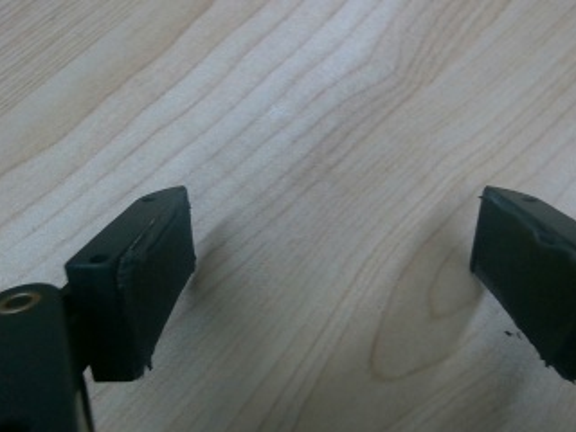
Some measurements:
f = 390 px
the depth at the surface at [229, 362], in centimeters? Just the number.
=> 10.2
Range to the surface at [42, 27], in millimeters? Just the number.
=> 131
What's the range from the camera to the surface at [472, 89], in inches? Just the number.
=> 4.6
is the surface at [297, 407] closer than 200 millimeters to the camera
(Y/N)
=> Y
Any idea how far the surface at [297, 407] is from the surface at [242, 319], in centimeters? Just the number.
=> 2.6
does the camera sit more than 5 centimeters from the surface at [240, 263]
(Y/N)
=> Y
